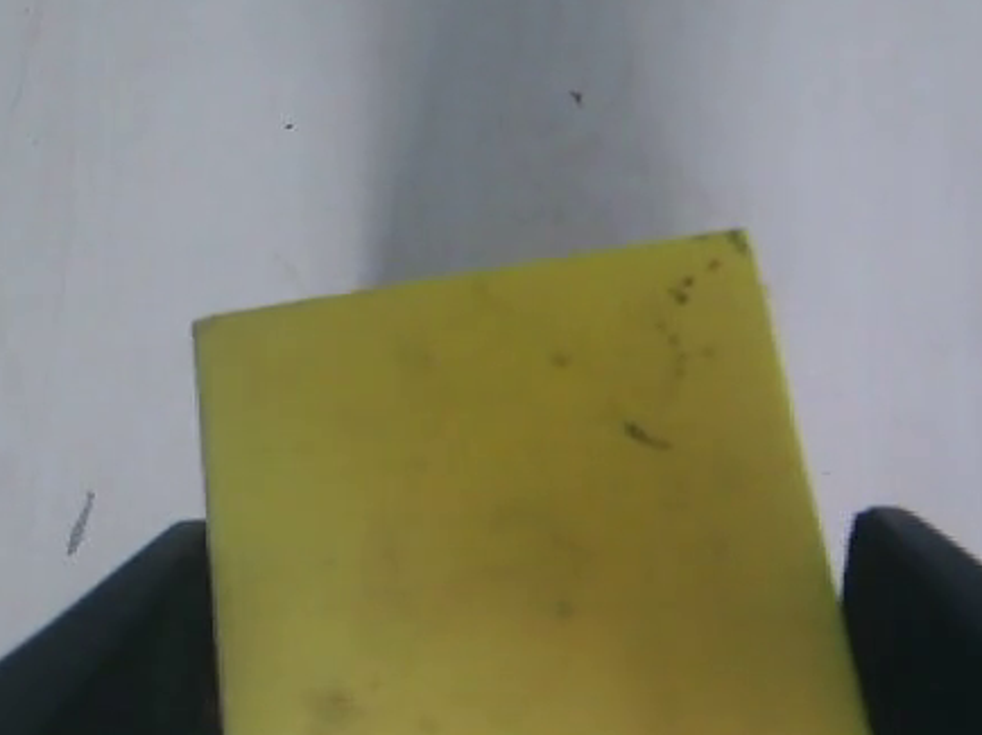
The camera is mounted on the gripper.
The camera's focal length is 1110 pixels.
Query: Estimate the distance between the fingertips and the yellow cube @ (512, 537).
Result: 0.013 meters
